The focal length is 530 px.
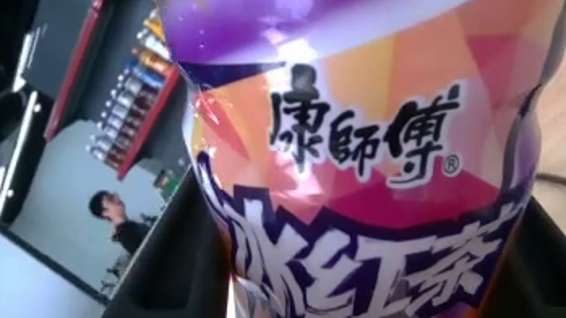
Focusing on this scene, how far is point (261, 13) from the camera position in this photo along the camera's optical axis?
0.203 feet

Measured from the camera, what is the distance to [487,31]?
60 millimetres

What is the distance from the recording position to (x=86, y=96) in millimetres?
2255

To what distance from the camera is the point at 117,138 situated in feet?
7.291

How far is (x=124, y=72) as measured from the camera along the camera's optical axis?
210.5 centimetres

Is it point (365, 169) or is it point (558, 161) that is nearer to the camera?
point (365, 169)

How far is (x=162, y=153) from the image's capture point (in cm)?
242.0

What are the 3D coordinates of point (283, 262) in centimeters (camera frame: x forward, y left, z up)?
(7.8, 0.0, -1.5)

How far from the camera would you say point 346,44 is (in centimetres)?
6.0

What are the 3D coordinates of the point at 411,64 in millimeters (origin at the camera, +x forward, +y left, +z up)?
(61, -15, 11)

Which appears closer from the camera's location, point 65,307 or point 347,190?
point 347,190

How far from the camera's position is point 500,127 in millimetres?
68

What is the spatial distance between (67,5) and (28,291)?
1.731 meters

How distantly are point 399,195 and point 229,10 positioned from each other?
0.032 metres

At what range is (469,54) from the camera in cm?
6.1

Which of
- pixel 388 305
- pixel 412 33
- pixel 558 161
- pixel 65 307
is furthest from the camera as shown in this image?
pixel 65 307

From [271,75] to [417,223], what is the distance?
28 millimetres

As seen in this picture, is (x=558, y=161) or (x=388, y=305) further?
(x=558, y=161)

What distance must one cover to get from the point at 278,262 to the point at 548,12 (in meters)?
0.049

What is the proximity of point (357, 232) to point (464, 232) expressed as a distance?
0.052ft

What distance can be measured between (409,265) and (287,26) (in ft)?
0.125

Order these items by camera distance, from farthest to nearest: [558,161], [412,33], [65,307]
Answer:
[65,307] > [558,161] > [412,33]

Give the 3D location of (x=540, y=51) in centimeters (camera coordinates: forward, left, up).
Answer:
(6.5, -3.2, 1.3)
